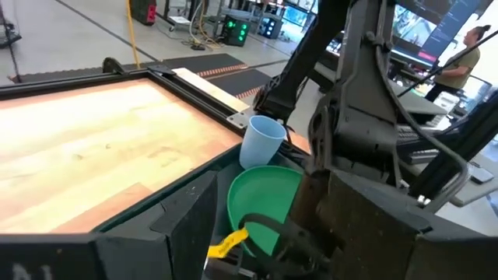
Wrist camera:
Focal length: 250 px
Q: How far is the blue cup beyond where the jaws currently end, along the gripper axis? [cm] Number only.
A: 36.3
